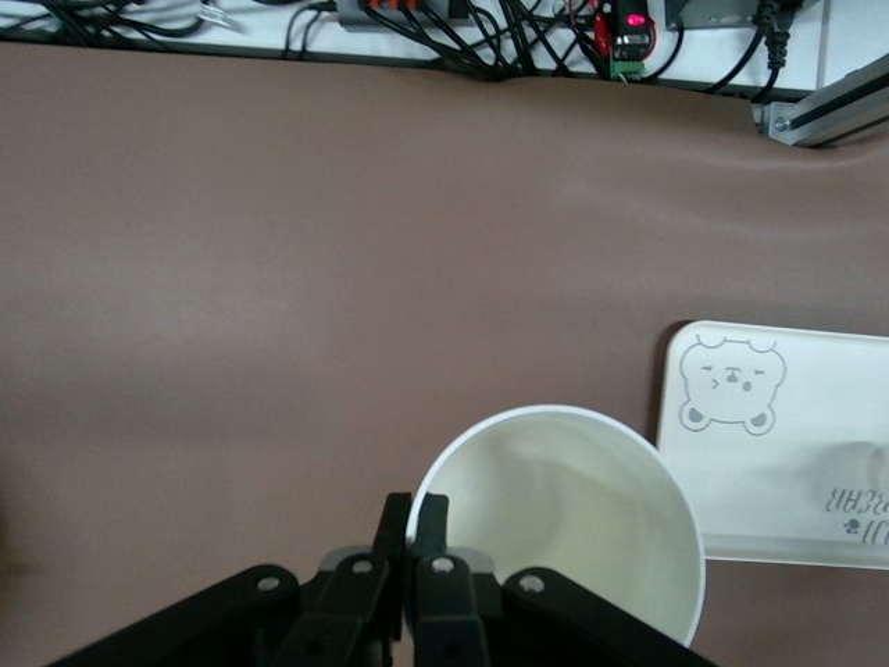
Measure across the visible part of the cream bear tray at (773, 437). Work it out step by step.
Actual size ≈ 22.0 cm
Edges: (770, 560), (783, 330)
Apparent size = sqrt((783 - 770)^2 + (560 - 330)^2) = 230 px
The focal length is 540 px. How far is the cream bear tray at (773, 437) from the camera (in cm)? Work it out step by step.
Depth = focal length * actual size / apparent size = 540 * 22.0 / 230 = 51.7 cm
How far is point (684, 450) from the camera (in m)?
0.500
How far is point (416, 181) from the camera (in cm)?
47.5
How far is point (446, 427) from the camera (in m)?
0.489
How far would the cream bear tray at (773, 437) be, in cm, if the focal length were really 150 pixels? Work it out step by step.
Depth = focal length * actual size / apparent size = 150 * 22.0 / 230 = 14.3 cm
